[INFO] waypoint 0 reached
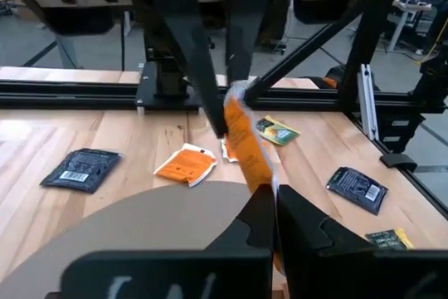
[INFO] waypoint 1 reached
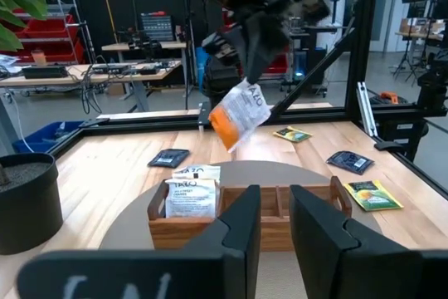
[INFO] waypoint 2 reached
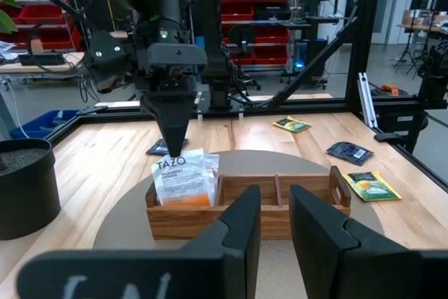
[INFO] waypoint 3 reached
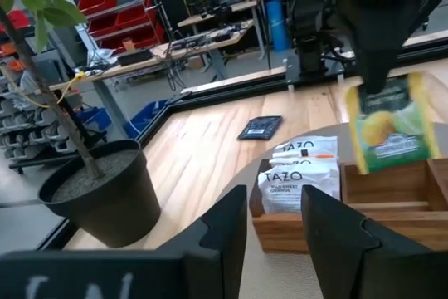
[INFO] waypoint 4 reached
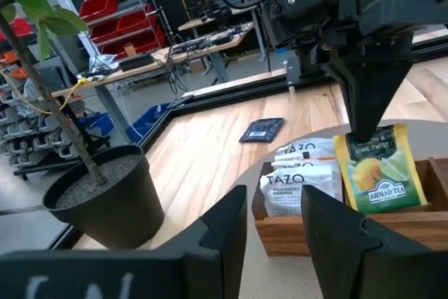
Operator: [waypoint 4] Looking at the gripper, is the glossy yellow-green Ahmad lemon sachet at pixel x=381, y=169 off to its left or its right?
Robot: Right
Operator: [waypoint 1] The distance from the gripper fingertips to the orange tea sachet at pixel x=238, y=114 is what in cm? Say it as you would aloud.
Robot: Twenty-two centimetres
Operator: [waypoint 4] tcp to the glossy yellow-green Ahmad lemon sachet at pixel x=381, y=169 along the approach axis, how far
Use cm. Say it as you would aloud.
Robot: Twelve centimetres
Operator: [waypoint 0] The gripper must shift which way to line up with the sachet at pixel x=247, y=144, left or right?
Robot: Left
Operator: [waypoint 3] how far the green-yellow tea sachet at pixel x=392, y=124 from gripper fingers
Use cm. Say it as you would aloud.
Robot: Seventeen centimetres
